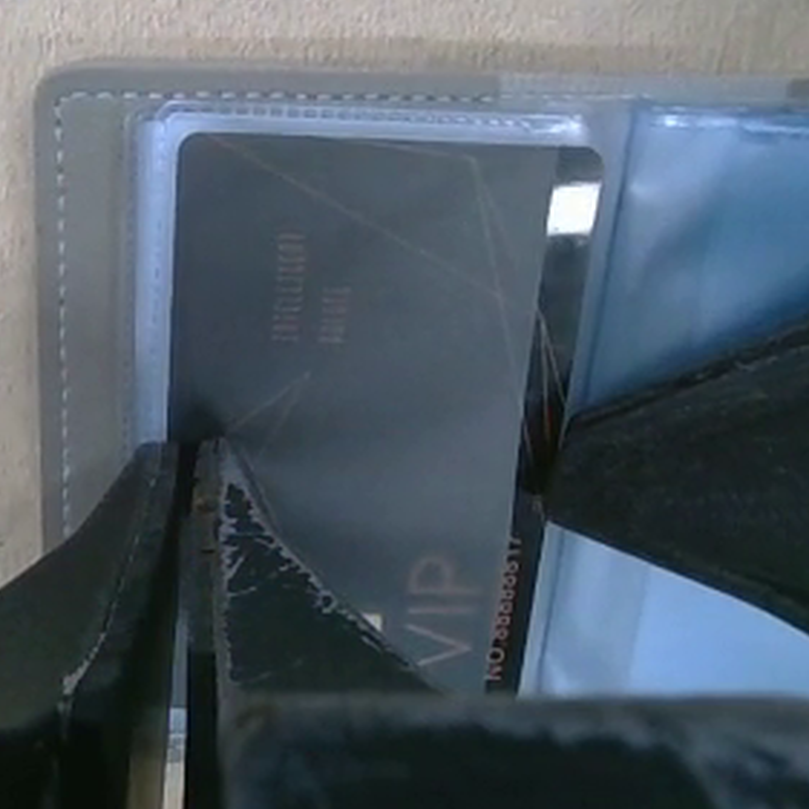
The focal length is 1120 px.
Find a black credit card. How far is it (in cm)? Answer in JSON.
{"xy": [361, 338], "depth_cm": 14.9}
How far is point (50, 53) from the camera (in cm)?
14.1
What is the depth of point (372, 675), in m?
0.075
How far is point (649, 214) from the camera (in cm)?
15.2
